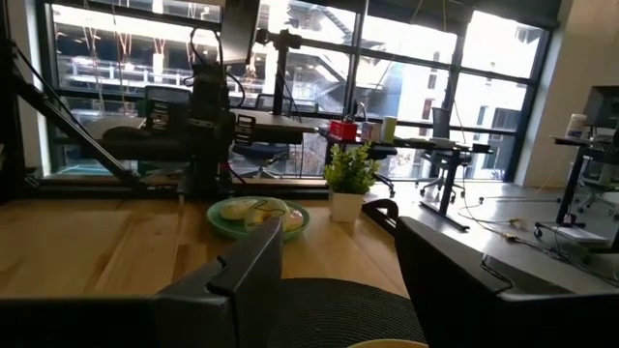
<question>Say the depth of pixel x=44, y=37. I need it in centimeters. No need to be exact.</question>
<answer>266cm</answer>
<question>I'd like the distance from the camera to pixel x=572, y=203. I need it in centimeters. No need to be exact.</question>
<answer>322cm</answer>
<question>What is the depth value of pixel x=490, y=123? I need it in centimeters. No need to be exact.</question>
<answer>415cm</answer>
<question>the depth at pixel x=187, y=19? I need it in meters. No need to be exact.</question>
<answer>2.94m</answer>
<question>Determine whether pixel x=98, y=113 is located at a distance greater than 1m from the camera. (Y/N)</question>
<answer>Y</answer>
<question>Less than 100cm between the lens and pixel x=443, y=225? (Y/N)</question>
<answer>N</answer>
